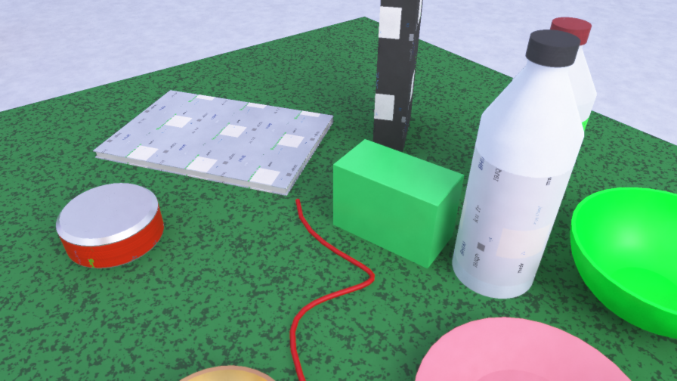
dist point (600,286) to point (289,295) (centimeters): 23.5
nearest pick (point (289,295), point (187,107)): point (289,295)
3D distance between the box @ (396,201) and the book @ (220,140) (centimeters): 25.8
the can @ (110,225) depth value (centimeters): 42.7
